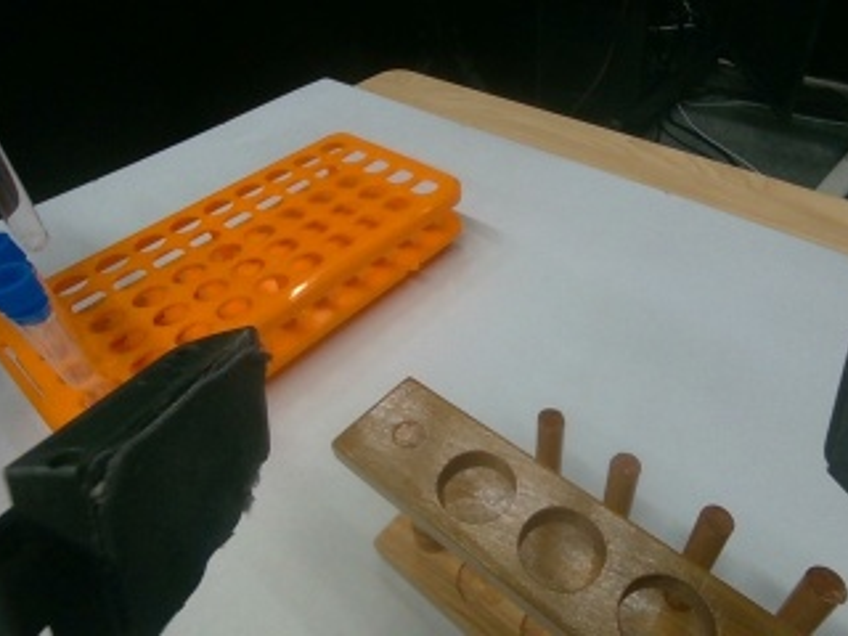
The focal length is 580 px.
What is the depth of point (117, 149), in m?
1.029
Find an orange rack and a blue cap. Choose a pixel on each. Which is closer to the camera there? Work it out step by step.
Orange rack: at (279, 255), depth ≈ 31.9 cm
Blue cap: at (9, 284), depth ≈ 20.0 cm
Depths: 20.0 < 31.9
Closer to the camera: blue cap
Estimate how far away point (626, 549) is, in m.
0.149
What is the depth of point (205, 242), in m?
0.333
